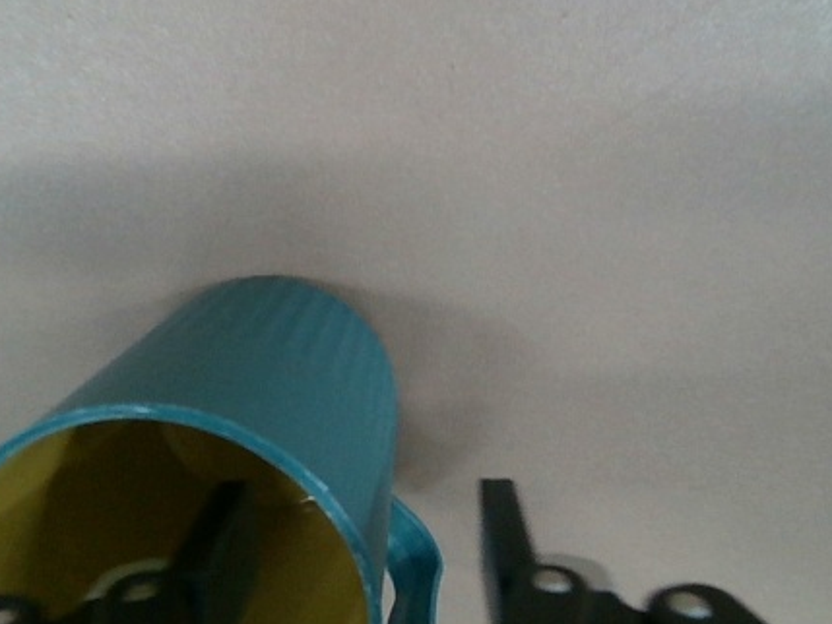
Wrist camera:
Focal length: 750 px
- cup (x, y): <264, 367>
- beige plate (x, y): Not visible.
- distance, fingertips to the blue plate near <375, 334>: Not in this picture.
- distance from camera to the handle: 206 mm.
